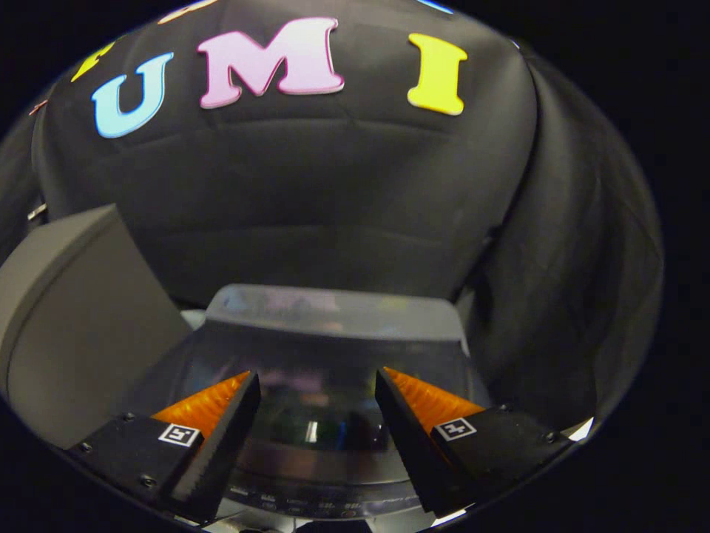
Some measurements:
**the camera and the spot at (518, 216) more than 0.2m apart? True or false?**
true

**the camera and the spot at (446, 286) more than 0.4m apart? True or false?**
true

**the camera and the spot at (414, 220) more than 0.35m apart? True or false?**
true

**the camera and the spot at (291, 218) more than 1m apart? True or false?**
false

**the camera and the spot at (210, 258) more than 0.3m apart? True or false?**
true

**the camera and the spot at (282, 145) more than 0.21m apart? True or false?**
true

